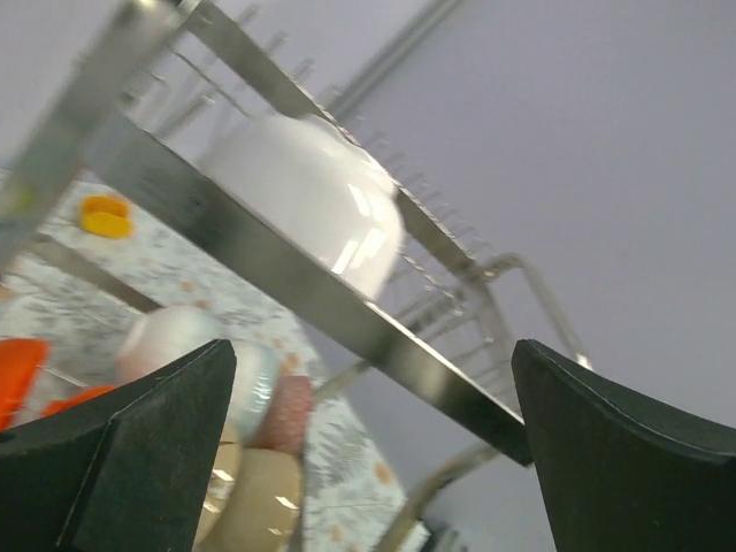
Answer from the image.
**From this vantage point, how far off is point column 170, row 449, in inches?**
Estimated at 4.1in.

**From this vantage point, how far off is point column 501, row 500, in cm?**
83.7cm.

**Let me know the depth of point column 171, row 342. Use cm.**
Depth: 46.0cm.

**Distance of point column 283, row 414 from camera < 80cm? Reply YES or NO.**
YES

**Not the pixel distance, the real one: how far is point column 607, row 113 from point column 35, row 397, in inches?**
That's roughly 31.8in.

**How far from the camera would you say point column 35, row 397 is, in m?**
The depth is 0.473m.

